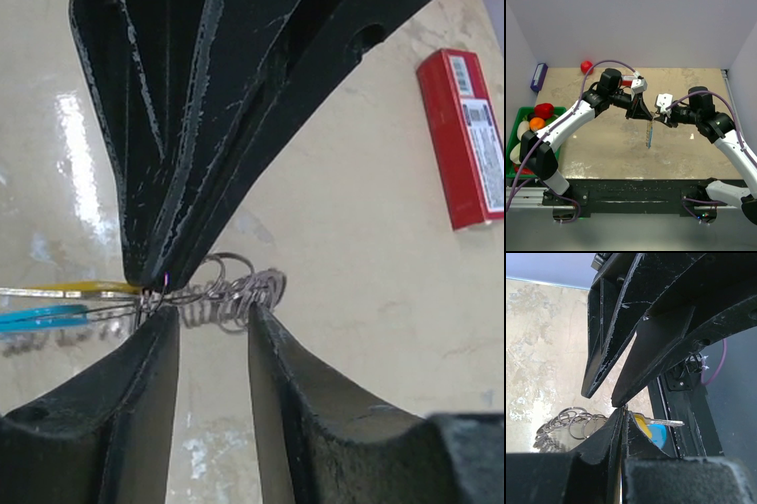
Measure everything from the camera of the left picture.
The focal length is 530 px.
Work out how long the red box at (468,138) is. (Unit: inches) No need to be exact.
7 in
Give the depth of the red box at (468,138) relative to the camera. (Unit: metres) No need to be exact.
0.52 m
